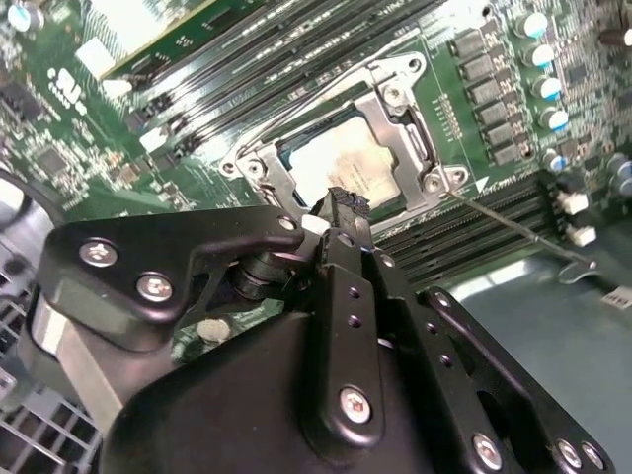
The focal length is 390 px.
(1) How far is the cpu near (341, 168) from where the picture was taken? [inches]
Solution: 7 inches.
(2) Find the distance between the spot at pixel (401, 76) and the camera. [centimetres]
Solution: 16 centimetres.
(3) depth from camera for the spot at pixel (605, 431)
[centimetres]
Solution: 14 centimetres.
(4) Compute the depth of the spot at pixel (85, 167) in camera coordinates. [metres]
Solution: 0.19 metres.
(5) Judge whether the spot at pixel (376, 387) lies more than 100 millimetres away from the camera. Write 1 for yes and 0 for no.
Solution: 0
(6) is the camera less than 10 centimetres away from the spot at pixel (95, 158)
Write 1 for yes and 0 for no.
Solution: 0
